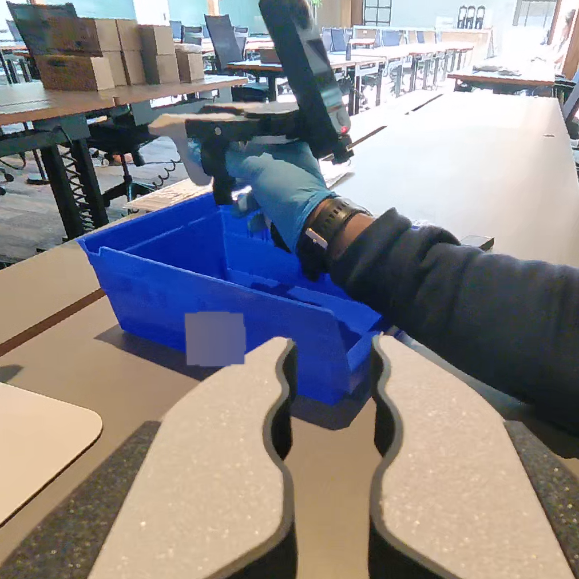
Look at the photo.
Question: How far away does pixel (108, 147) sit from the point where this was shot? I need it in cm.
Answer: 291.0 cm.

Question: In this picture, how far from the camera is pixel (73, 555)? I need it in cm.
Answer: 6.4 cm.

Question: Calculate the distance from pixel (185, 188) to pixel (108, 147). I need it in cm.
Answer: 213.5 cm.

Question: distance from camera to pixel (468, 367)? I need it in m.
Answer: 0.401 m.

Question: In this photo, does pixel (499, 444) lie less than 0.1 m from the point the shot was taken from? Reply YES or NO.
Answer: YES.

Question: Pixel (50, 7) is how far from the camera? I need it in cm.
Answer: 284.0 cm.

